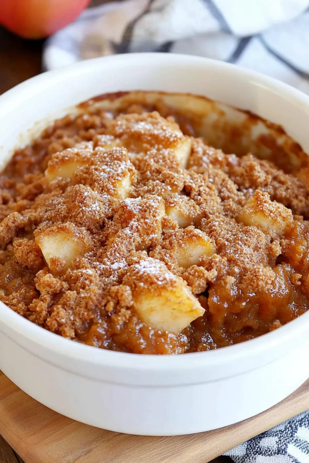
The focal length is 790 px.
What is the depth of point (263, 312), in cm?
37.1
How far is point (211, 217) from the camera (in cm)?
39.9
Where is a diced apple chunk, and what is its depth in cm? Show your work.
Position in the image: (161, 296)
Opposite edges: (132, 266), (188, 324)
Apparent size = sqrt((188 - 132)^2 + (324 - 266)^2) = 81 px
Physical size: about 3.6 cm
Depth = focal length * physical size / apparent size = 790 * 3.6 / 81 = 35.1 cm
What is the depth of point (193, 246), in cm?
37.8
